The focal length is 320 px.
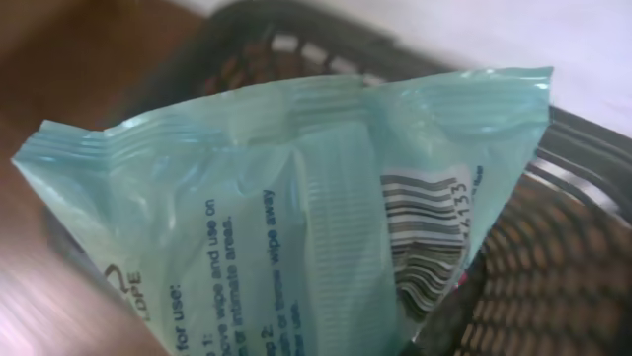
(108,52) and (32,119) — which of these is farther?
(108,52)

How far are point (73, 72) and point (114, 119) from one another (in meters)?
0.525

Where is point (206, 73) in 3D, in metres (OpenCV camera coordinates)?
(-0.102, -0.099, 0.307)

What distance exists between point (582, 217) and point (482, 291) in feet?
0.552

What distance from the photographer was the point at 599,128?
239 mm

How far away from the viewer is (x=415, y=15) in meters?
0.414

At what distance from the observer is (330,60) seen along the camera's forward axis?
33.1 cm

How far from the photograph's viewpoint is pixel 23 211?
0.533 metres

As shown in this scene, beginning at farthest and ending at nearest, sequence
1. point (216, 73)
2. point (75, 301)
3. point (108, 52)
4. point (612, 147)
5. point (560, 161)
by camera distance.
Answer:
point (108, 52)
point (75, 301)
point (216, 73)
point (560, 161)
point (612, 147)

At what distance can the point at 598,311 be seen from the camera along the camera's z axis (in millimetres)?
246

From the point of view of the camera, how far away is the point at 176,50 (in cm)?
28.5

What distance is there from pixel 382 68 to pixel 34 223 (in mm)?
598

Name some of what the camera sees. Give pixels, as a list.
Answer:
- teal packet (247,178)

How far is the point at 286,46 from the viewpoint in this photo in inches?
13.42

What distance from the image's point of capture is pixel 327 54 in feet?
1.074

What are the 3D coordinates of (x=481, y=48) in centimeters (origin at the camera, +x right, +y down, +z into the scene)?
(20.9, -15.9, 39.4)

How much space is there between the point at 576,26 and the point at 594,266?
0.230m

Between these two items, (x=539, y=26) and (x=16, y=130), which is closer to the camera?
(x=539, y=26)
